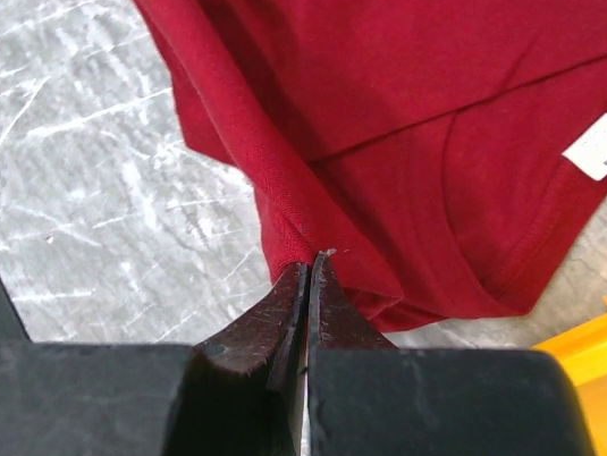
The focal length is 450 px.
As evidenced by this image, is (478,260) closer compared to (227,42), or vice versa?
(478,260)

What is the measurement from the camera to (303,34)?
0.233 m

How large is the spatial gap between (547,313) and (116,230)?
0.927 feet

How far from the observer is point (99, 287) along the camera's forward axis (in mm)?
343

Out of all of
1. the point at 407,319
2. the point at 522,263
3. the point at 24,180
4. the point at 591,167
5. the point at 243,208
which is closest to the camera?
the point at 591,167

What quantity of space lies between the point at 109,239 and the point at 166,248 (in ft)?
0.170

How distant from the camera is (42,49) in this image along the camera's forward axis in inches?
13.11

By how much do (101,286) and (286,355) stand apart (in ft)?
1.010

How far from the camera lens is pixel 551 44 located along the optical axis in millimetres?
193

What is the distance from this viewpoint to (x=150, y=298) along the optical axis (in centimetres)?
32.4

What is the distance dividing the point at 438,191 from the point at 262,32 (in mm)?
132

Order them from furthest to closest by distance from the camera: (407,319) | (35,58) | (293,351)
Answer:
1. (35,58)
2. (407,319)
3. (293,351)

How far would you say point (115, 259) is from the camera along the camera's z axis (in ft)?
1.091

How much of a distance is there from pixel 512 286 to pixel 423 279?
0.042 m

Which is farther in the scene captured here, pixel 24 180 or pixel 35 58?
pixel 24 180

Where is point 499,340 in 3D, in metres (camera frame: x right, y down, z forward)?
(0.103, 0.059, 0.229)

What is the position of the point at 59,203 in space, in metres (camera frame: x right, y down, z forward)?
(-0.186, -0.019, 0.348)

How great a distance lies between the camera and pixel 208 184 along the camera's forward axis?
0.950ft

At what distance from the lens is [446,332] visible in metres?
0.240

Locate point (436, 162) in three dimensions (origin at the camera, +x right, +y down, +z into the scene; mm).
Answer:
(67, -33, 221)

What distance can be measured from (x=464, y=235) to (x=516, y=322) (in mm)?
54

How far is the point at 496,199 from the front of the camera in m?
0.210
